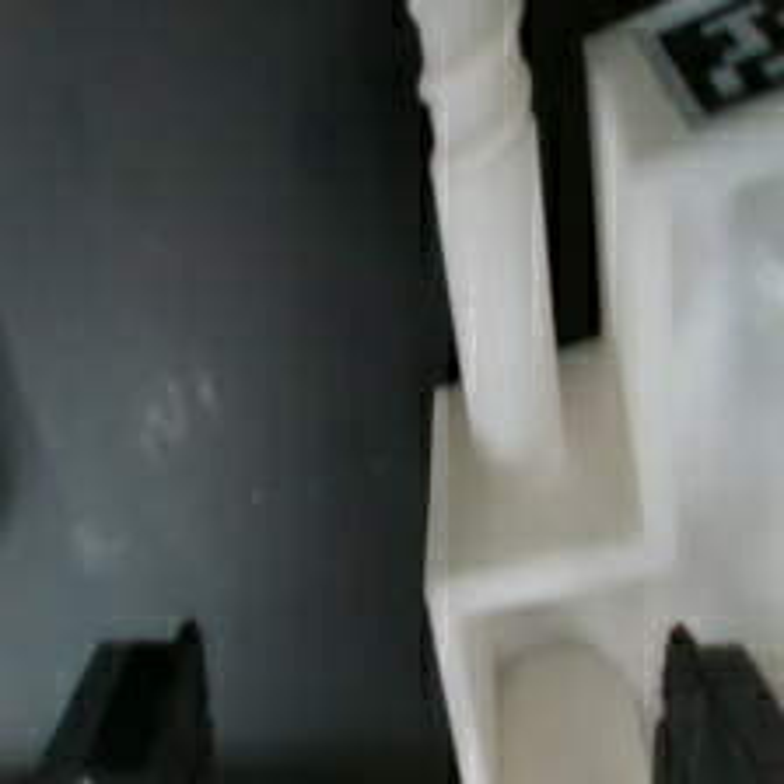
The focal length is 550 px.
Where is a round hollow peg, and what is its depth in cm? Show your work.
Location: (474, 89)
Edges: (442, 234), (540, 222)
Size in pixels = √((540 − 442)² + (234 − 222)²) = 99 px
Actual size ≈ 1.4 cm
Distance from the camera = focal length × actual size ÷ size in pixels = 550 × 1.4 ÷ 99 = 7.8 cm
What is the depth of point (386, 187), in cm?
9.7
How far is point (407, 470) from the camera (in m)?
0.115
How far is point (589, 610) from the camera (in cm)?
12.2
